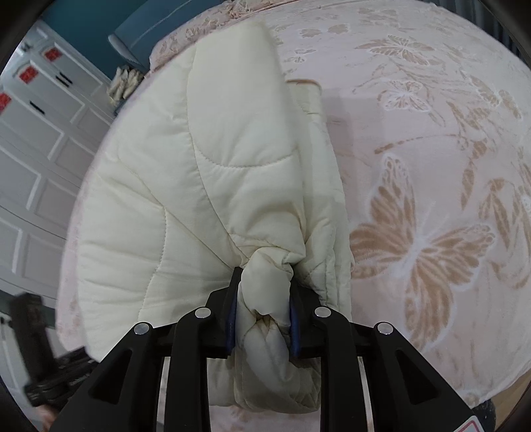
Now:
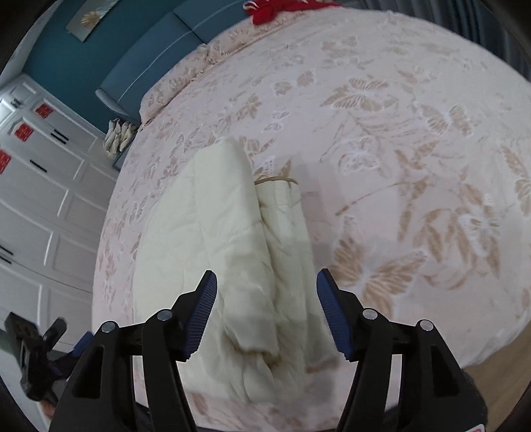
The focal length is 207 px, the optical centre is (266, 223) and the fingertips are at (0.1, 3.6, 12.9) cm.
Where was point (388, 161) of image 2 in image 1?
[441, 109]
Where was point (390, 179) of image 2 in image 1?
[445, 128]
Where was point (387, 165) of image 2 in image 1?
[440, 113]
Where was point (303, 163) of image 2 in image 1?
[329, 93]
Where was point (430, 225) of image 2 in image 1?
[496, 195]
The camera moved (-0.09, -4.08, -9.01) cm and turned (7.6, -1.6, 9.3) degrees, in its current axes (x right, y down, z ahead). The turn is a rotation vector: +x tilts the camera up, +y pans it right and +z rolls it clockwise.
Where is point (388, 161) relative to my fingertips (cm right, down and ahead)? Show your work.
In image 1: (441, 109)
Lens distortion: too large to triangulate
Estimated depth ≈ 22.4 cm
Right of the camera ≈ 15.8 cm
Down from the camera ≈ -8.0 cm
Offset = (right, down, depth) - fingertips = (15.8, -8.0, 22.4) - (0.1, 3.6, 12.9) = (15.7, -11.6, 9.5) cm
Between the fingers? no
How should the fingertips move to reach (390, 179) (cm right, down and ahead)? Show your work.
In image 1: (445, 128)
Lens distortion: too large to triangulate
Estimated depth ≈ 21.4 cm
Right of the camera ≈ 15.1 cm
Down from the camera ≈ -5.3 cm
Offset = (right, down, depth) - fingertips = (15.1, -5.3, 21.4) - (0.1, 3.6, 12.9) = (15.0, -8.9, 8.5) cm
Between the fingers? no
